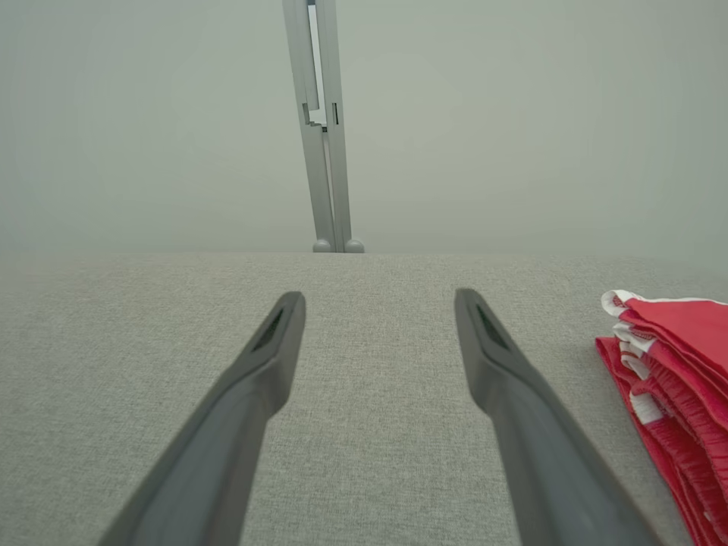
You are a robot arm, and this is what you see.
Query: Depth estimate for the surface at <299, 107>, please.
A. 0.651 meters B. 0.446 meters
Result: A
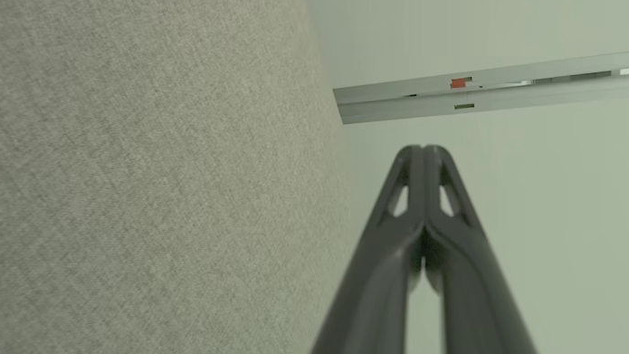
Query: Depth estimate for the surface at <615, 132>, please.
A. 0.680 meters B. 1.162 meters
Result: A
